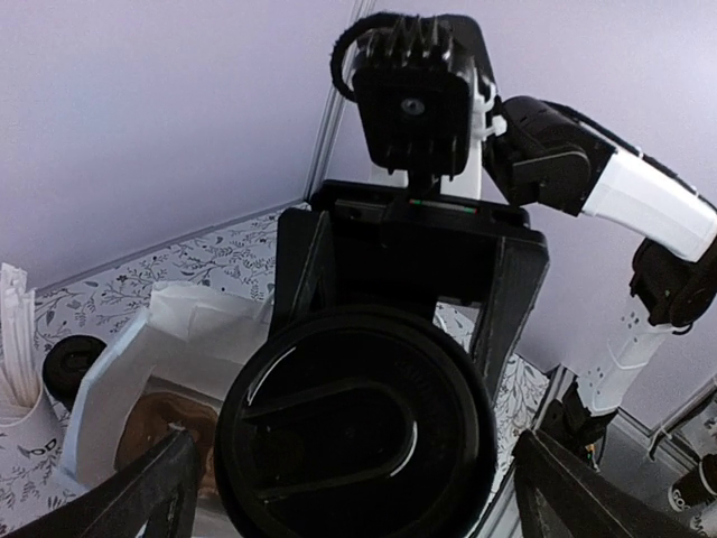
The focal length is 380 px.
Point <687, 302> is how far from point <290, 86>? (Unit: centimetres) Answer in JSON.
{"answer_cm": 76.4}
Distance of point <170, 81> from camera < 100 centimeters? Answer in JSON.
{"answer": true}
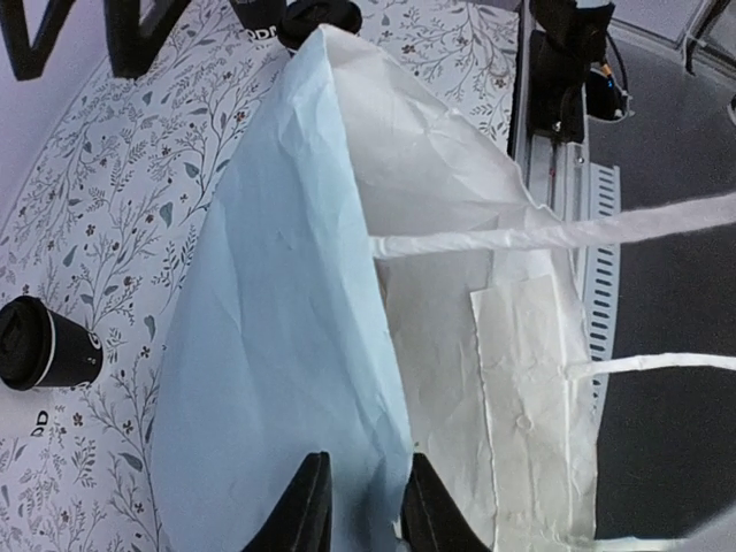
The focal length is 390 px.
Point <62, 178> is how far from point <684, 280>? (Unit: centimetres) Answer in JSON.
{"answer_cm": 82.3}
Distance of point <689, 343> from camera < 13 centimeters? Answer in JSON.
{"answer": false}
